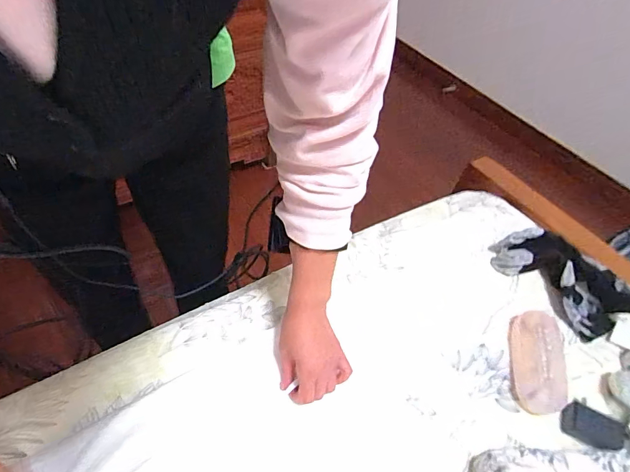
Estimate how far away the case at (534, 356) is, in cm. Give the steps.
Edges: (532, 310), (542, 415)
Actual size ~ 15.0 cm
Size in the image = sqrt((542 - 532)**2 + (415 - 310)**2) = 105 px
Focal length ~ 380 px
Distance from the camera = focal length * actual size / size in the image = 380 * 15.0 / 105 = 54.3 cm
